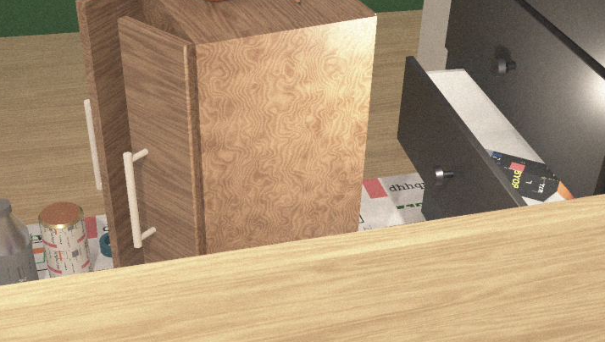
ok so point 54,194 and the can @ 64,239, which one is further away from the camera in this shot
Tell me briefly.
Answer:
Point 54,194, by depth.
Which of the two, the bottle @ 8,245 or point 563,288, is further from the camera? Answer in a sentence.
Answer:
It's the bottle @ 8,245.
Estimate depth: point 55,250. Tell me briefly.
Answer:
Close to 118.8 centimeters.
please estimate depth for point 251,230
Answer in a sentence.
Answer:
It's about 105.4 centimeters away.
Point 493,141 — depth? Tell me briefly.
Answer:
Close to 129.9 centimeters.
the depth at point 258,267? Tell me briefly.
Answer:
Close to 45.3 centimeters.
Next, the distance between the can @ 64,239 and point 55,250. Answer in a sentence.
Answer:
I get 2.5 centimeters.
